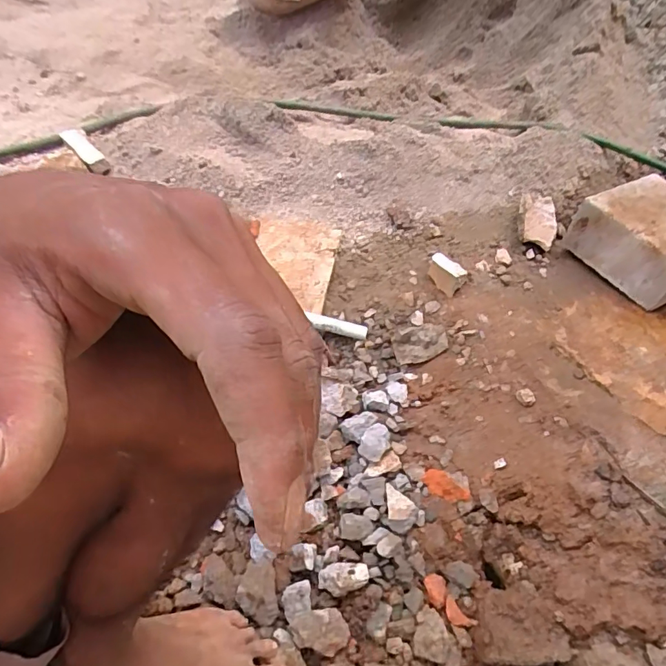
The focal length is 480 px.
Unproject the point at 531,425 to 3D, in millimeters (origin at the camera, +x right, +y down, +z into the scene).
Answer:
(279, 131, 670)

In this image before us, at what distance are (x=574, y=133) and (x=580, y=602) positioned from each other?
100.1 cm

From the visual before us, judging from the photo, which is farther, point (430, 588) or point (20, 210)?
point (430, 588)

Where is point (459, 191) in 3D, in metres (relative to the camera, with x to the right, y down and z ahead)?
(0.248, -0.276, 0.947)

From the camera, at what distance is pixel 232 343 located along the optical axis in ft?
0.344

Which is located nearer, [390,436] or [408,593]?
[408,593]

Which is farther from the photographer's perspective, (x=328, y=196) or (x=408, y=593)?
(x=328, y=196)

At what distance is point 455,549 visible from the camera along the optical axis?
0.584m

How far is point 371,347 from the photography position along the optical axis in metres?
0.779

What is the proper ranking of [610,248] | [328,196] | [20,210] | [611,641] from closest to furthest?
1. [20,210]
2. [611,641]
3. [610,248]
4. [328,196]

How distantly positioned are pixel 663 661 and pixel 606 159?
101.7 cm

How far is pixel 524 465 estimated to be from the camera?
0.634 meters

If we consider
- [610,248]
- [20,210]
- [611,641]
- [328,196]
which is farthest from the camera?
[328,196]

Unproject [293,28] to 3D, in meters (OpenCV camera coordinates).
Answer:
(-0.135, -1.042, 1.662)

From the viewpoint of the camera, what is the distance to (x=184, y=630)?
0.496 metres

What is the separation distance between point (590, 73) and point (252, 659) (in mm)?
1392

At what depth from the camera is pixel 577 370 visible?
2.348ft

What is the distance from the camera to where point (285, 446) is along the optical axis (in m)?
0.104

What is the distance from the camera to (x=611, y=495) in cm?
59.2

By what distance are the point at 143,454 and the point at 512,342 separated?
655mm

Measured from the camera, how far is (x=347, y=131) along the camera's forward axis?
3.938ft

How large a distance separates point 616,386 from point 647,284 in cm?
21.0

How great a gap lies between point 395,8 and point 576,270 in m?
1.288
